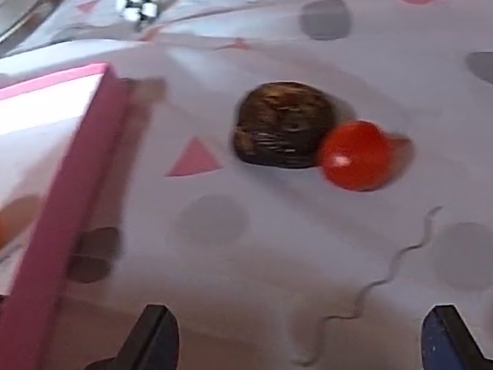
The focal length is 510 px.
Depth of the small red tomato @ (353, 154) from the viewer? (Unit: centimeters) 19.9
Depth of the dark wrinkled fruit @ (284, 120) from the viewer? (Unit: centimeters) 21.5
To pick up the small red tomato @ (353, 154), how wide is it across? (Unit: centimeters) 2.9
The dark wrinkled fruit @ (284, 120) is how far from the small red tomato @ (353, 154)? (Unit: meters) 0.035
